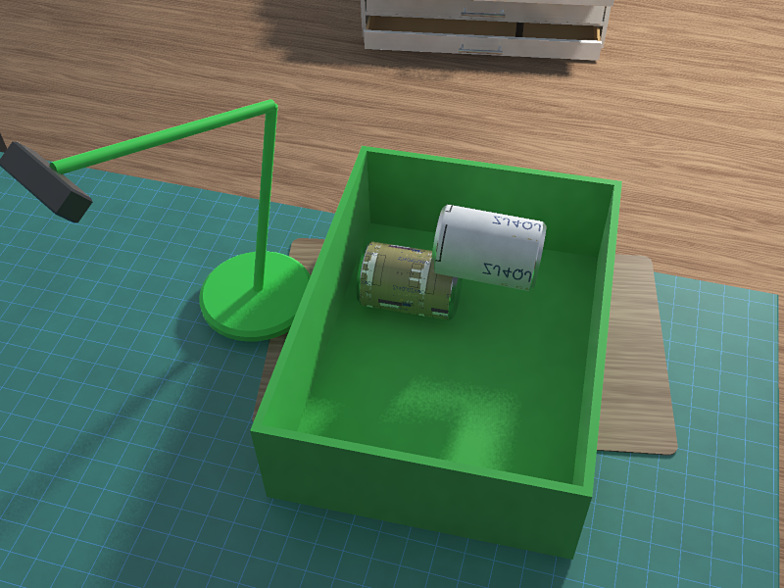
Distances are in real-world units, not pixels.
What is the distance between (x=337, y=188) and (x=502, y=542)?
5.660ft

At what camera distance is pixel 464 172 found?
1.035m

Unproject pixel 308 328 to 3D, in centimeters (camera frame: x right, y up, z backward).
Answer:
(-8.5, -3.5, -90.8)

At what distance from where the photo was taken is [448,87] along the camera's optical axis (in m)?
2.762

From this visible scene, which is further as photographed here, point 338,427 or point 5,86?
point 5,86

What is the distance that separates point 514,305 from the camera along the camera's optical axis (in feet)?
3.407

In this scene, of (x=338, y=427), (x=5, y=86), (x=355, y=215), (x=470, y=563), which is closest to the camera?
(x=470, y=563)

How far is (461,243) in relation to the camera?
91.5 cm

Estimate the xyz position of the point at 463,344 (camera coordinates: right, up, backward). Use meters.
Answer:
(0.079, -0.056, -1.002)

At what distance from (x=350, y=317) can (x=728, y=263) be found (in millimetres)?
1524

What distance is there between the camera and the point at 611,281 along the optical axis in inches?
35.57

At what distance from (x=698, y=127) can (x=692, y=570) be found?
79.76 inches

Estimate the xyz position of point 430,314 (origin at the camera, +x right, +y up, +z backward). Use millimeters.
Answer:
(43, -22, -996)

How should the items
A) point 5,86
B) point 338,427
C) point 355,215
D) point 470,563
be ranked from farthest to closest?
point 5,86 → point 355,215 → point 338,427 → point 470,563

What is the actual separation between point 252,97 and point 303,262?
1.775 m

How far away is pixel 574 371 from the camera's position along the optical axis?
97.5 cm

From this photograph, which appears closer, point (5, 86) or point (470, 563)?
point (470, 563)

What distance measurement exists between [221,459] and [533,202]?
45.4 centimetres

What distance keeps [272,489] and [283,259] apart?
12.10 inches

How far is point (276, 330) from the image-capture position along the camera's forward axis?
3.298 feet

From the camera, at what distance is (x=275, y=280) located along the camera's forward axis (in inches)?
41.32

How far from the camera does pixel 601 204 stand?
40.27 inches

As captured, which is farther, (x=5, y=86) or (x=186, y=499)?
(x=5, y=86)
